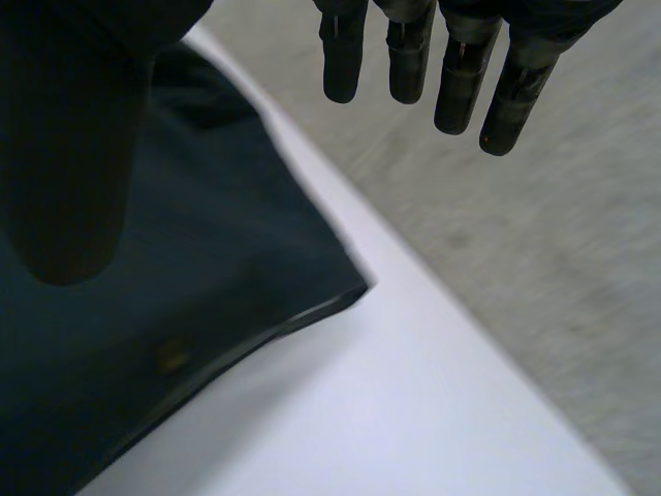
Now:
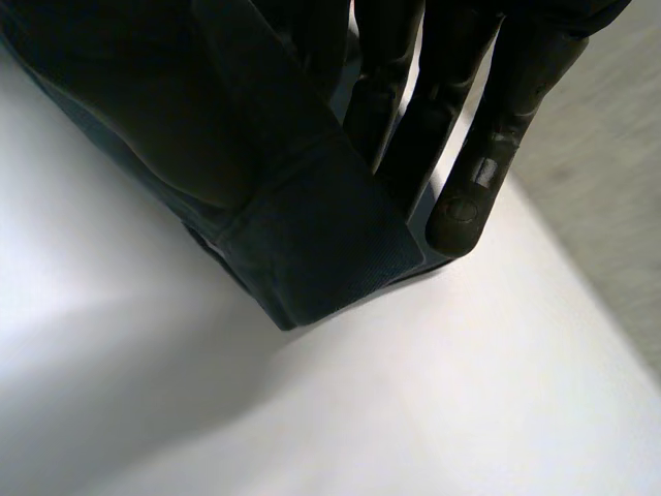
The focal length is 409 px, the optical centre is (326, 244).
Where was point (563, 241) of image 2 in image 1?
[474, 312]
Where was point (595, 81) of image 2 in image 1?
[473, 142]
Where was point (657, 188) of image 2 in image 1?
[554, 247]
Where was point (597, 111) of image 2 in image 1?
[481, 172]
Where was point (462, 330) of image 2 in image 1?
out of view
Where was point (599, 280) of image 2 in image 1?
[519, 351]
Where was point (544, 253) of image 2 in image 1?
[458, 332]
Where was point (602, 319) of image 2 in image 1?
[531, 396]
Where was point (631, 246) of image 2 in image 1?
[542, 310]
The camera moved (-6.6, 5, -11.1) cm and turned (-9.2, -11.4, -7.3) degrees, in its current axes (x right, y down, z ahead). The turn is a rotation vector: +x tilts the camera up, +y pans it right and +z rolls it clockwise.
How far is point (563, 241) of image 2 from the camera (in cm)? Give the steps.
In image 1: (474, 312)
Lens distortion: small
With the camera's turn undone = (474, 312) rotated by (9.2, 11.4, 7.3) degrees = (564, 274)
Shift in y = 274 - 241 = 33 px
Pixels from centre = 274 - 244 = 30 px
Depth = (focal length * move down - pixels from centre * move ahead) / shift = (409 * 5 - 30 * (-11.1)) / 33 = (2045 - (-333)) / 33 = 2378 / 33 = 72.1 cm
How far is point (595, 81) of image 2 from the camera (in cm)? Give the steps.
In image 1: (473, 142)
Lens distortion: small
With the camera's turn undone = (473, 142) rotated by (9.2, 11.4, 7.3) degrees = (604, 82)
Shift in x = 604 - 595 = 9 px, too small to triangulate
Estimated depth ≈ 62.8 cm
